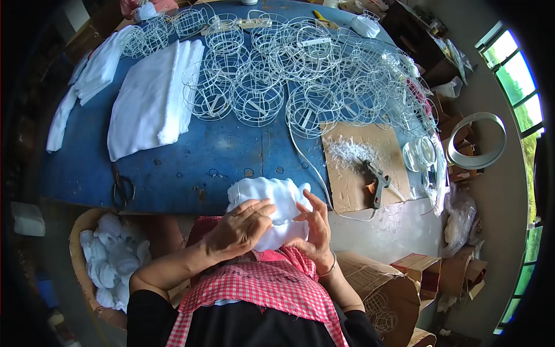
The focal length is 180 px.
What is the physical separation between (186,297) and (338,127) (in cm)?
55.5

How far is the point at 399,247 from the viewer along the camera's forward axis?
109.8 centimetres

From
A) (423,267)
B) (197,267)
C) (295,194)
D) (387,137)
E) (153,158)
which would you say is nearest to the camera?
(197,267)

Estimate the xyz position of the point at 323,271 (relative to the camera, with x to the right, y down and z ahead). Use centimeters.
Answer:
(9.6, 18.9, 30.9)

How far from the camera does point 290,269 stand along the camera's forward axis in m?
0.329

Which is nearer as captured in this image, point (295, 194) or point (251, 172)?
point (295, 194)

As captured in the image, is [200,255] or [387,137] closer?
[200,255]

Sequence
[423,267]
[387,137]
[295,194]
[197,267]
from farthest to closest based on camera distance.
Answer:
[423,267] → [387,137] → [295,194] → [197,267]

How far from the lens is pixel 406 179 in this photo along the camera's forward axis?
1.610 ft

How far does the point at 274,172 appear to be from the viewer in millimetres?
455

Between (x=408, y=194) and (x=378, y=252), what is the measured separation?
2.786 feet

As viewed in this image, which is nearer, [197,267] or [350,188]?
[197,267]

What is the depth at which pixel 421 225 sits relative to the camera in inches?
44.25

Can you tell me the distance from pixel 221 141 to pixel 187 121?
4.99 inches

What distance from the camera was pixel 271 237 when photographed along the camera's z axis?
0.289 meters

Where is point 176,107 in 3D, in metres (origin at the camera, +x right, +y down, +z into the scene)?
(-0.274, -0.190, 0.411)

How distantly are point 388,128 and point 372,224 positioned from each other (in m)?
0.861

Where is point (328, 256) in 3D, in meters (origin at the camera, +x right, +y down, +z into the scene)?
(0.101, 0.154, 0.307)

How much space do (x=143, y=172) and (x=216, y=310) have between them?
0.429 metres

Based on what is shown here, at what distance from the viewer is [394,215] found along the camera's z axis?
3.775 ft

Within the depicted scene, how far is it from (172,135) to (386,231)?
1.460 metres

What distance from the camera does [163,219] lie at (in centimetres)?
70.9

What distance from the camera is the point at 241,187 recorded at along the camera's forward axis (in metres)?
0.321
